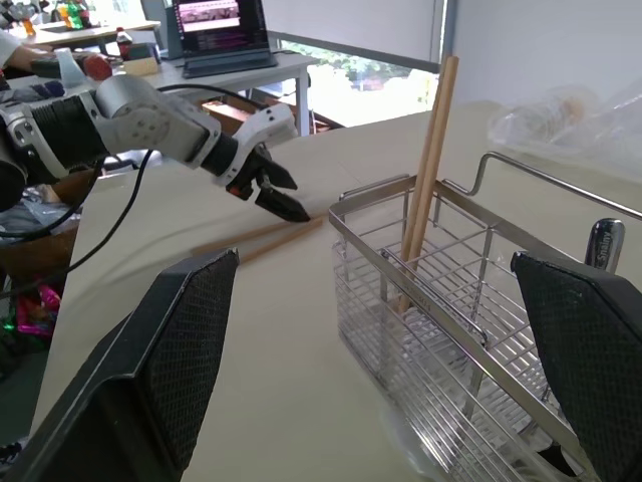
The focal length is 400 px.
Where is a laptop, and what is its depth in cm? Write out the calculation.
Position in the image: (224, 32)
Edges: (181, 39), (265, 28)
Span in pixels = sqrt((265 - 181)^2 + (39 - 28)^2) = 85 px
True span ≈ 27.0 cm
Depth = focal length * true span / span in pixels = 400 * 27.0 / 85 = 127.1 cm
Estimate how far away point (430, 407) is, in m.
0.257
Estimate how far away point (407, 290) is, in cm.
21.4
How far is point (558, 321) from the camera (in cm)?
8.2
